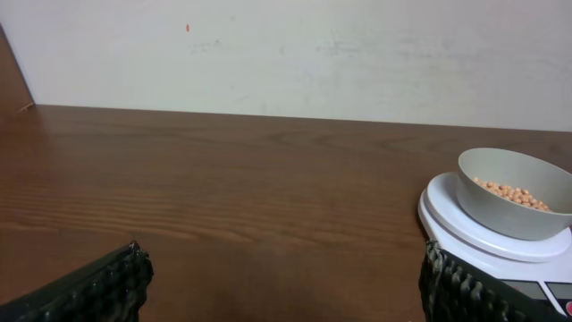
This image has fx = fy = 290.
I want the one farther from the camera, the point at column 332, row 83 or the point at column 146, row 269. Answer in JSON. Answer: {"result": "point at column 332, row 83"}
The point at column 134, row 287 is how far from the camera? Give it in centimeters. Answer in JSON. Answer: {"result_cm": 9.2}
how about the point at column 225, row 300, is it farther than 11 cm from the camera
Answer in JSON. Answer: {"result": true}
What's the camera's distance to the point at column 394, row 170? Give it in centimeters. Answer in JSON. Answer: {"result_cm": 42.9}
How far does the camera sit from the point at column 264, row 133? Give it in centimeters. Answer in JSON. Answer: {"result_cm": 50.5}
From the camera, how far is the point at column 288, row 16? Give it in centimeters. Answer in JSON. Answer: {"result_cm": 52.4}
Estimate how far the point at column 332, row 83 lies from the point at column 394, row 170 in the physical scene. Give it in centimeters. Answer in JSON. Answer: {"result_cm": 24.4}
